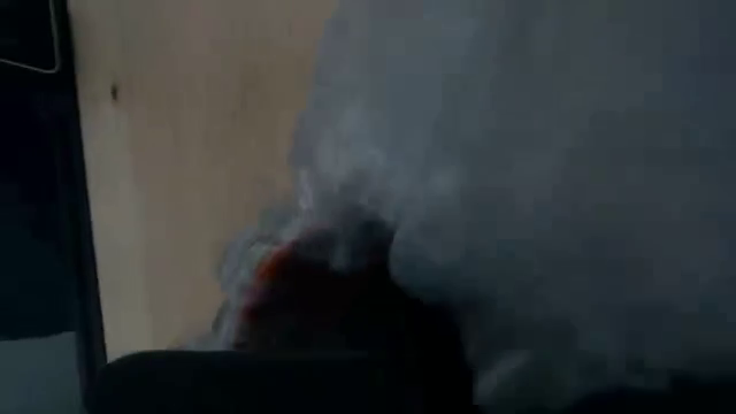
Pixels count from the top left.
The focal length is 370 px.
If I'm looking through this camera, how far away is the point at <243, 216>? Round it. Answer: It's roughly 6 in from the lens.
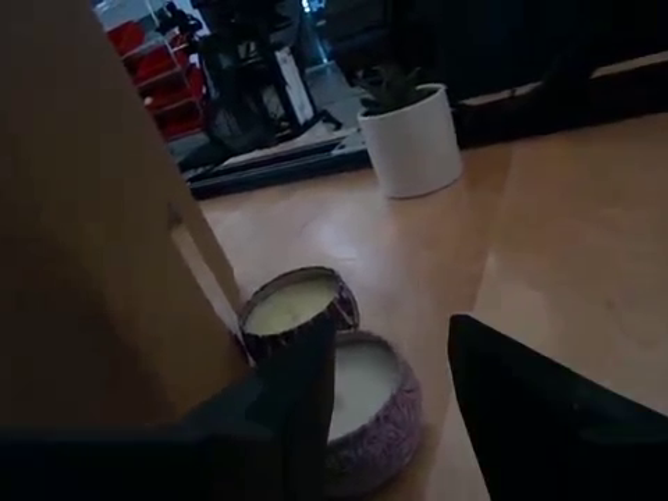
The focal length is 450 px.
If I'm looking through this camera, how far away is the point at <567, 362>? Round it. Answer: It's roughly 7 in from the lens.
